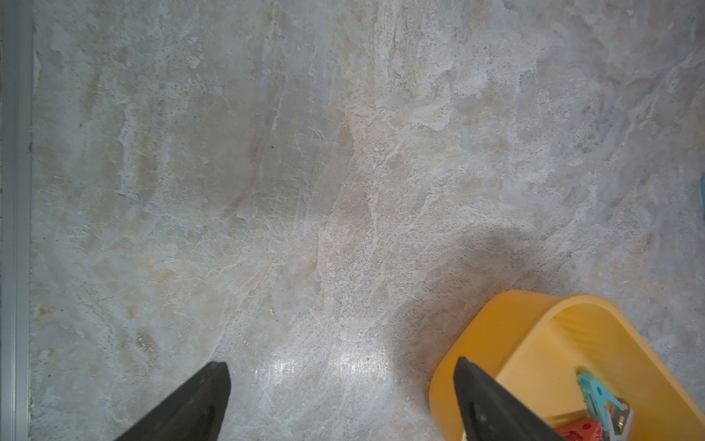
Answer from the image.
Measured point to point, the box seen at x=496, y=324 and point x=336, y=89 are 215 mm apart.
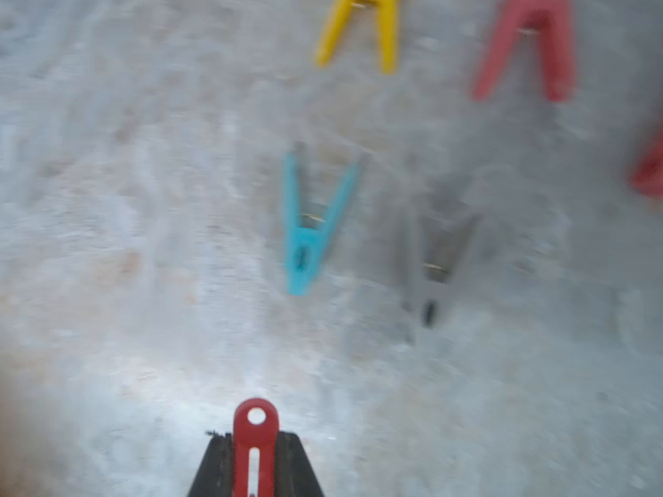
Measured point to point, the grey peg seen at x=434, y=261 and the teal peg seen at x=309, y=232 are 55 mm apart.
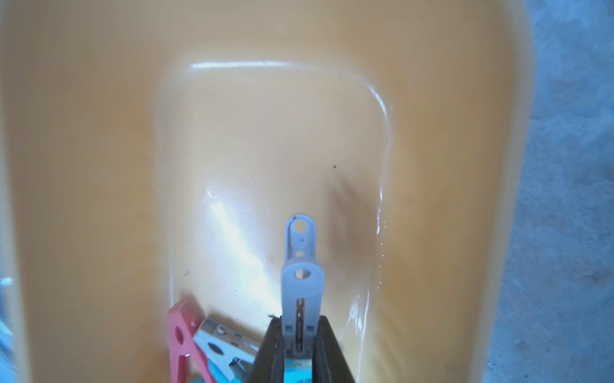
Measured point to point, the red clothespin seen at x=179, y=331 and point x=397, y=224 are 150 mm apart.
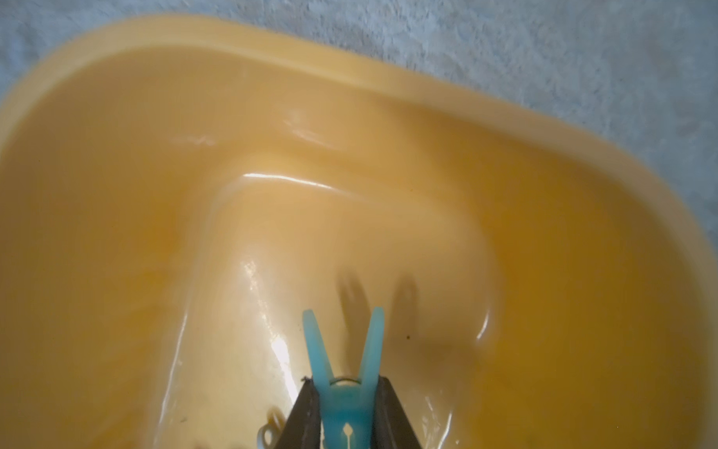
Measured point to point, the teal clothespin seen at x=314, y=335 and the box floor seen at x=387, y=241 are 46 mm apart.
